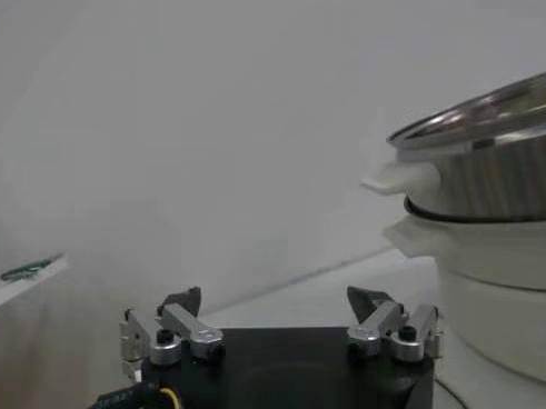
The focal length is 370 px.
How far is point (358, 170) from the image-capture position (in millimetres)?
663

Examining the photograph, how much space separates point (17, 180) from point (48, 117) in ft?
0.46

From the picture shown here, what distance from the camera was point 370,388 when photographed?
0.433 feet

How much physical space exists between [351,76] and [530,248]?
0.45m

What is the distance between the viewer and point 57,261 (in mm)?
558

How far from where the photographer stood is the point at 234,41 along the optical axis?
63.0cm

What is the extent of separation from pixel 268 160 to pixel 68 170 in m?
0.38

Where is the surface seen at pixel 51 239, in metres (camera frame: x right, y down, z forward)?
(-0.435, 0.069, 0.692)

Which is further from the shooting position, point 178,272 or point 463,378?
point 178,272

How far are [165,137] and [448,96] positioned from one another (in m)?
0.50

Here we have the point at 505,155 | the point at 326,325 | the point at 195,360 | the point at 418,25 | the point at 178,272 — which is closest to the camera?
the point at 195,360

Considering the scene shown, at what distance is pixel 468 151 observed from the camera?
0.873 feet

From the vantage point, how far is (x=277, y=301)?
2.087 feet

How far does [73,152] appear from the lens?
0.67 metres

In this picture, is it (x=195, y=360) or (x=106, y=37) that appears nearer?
(x=195, y=360)

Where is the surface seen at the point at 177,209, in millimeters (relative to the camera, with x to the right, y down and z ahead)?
(-180, 9, 680)

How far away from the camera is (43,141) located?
663 mm

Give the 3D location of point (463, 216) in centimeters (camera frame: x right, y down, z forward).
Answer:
(14.9, 0.9, 29.2)

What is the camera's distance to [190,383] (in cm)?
13.7

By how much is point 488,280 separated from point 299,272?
42.0 cm

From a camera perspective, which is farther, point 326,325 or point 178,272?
point 178,272

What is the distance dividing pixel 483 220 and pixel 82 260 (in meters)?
0.69

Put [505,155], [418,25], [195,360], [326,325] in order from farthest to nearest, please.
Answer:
1. [418,25]
2. [326,325]
3. [505,155]
4. [195,360]
